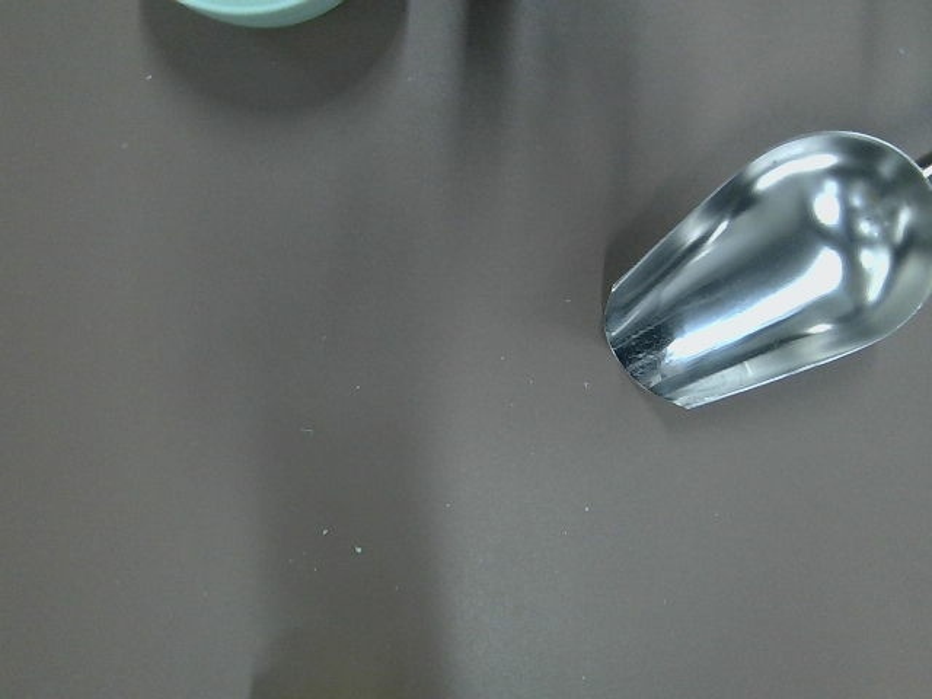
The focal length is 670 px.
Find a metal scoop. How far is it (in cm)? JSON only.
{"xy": [801, 262], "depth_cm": 30.7}
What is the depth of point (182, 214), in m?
0.34
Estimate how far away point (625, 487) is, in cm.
33.7
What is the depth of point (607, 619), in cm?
33.9
